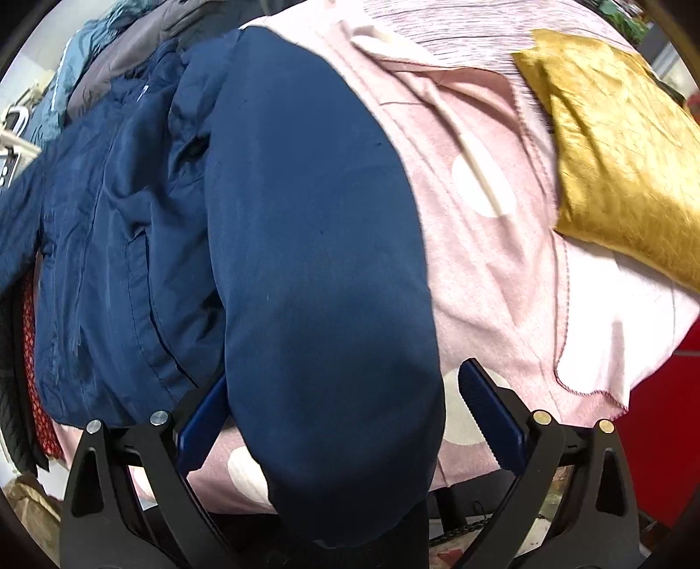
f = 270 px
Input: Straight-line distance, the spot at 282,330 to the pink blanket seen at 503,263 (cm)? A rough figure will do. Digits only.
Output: 17
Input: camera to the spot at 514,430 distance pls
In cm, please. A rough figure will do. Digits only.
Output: 7
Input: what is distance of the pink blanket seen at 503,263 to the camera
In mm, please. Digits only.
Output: 178
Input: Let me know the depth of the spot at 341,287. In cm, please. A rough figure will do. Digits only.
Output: 11
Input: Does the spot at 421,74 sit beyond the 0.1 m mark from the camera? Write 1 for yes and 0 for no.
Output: 1
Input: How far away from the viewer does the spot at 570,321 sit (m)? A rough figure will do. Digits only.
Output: 0.18
